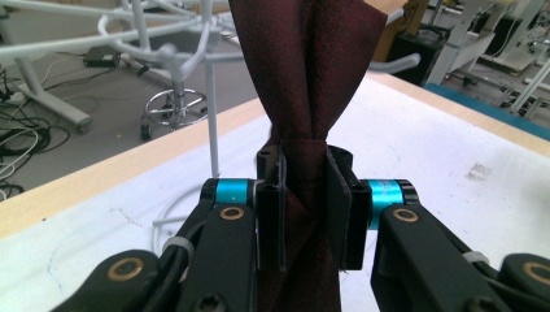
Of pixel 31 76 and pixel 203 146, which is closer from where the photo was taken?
pixel 203 146

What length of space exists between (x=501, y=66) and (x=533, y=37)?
1.115 m

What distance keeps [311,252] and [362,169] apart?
0.302 metres

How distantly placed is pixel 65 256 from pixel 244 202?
253 mm

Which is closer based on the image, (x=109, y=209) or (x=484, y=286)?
(x=484, y=286)

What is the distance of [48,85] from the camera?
1.591 meters

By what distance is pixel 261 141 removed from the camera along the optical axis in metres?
0.405

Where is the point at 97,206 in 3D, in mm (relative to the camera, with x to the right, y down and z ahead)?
(-184, 52, 291)

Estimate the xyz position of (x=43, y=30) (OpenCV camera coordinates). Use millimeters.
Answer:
(-1083, -586, 1307)

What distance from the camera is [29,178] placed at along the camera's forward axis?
109.0 centimetres

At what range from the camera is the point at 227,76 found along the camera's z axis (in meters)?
1.947

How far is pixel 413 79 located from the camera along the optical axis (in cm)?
205.5

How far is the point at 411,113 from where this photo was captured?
0.517 meters

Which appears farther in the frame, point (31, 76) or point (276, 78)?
point (31, 76)

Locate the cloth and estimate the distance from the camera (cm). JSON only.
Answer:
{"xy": [305, 83], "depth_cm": 9.6}

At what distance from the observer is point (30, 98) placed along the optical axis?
1.413 meters

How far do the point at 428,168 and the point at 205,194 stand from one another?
1.304 feet

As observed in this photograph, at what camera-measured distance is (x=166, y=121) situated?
1.432 metres
